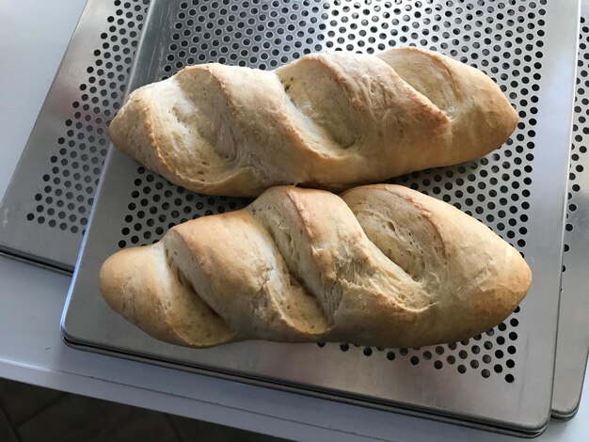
Input: Depth ordering question: the baked bread near [322, 271] in front of point [29, 32] relative to the camera? Return a boolean.
Output: True
Input: Quick check: how far is the baked bread near [322, 271] from point [396, 144]? [cm]
Output: 10.9 cm.
Input: I want to know how far point [445, 156] is from the camera. [cm]
Output: 60.1 cm.
